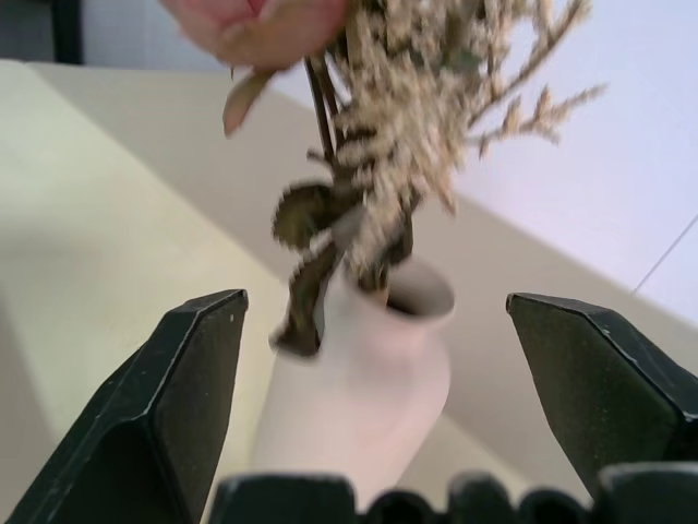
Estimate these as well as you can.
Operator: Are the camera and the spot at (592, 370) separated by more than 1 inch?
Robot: Yep.
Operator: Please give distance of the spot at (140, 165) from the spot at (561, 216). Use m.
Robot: Approx. 0.527 metres.
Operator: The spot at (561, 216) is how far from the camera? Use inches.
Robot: Approx. 22.3 inches.
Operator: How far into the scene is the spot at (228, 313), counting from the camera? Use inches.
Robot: Approx. 3.5 inches.
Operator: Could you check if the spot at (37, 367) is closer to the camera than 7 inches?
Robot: Nope.
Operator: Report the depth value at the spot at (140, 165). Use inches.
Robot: Approx. 19.0 inches.
